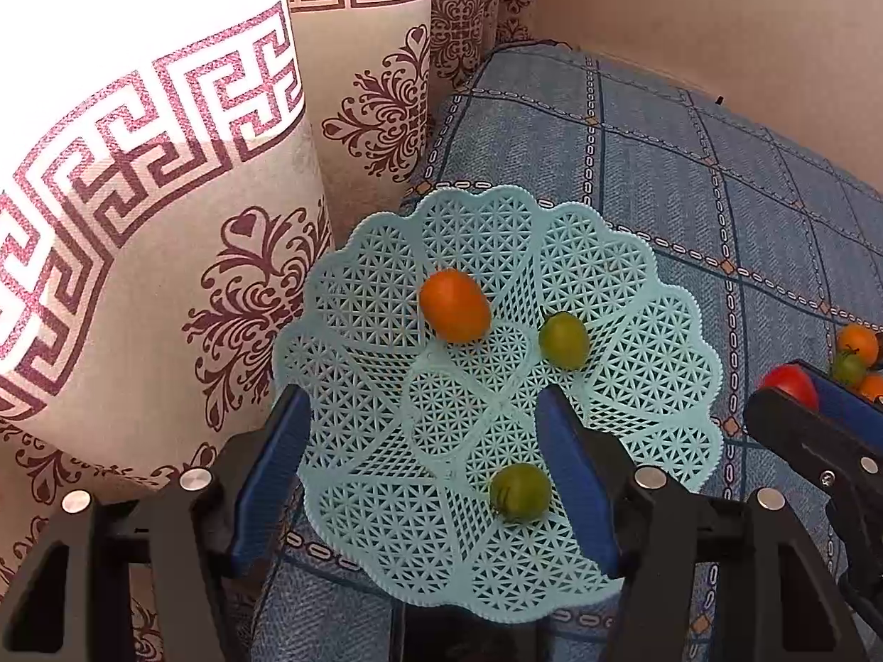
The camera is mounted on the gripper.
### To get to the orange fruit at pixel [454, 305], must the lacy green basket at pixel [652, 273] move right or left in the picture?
left

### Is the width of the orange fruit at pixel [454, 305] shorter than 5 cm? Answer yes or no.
Yes.

